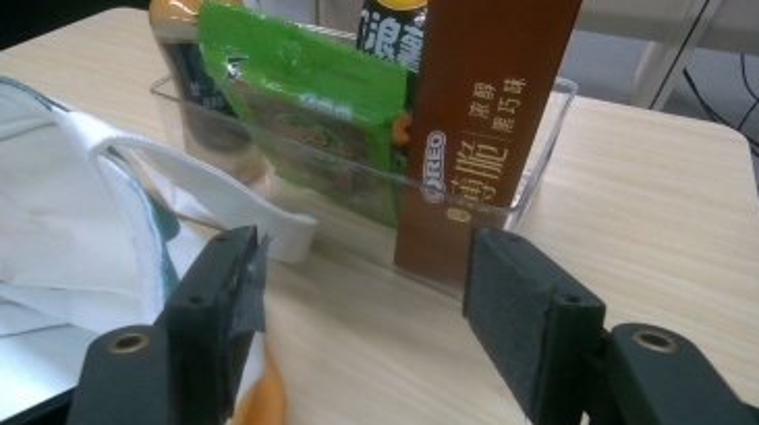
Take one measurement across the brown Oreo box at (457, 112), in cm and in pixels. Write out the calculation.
Real size ≈ 5.3 cm
Opposite edges: (415, 99), (533, 138)
Apparent size = sqrt((533 - 415)^2 + (138 - 99)^2) = 124 px
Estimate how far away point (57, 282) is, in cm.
27.4
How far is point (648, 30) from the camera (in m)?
1.290
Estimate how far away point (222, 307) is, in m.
0.075
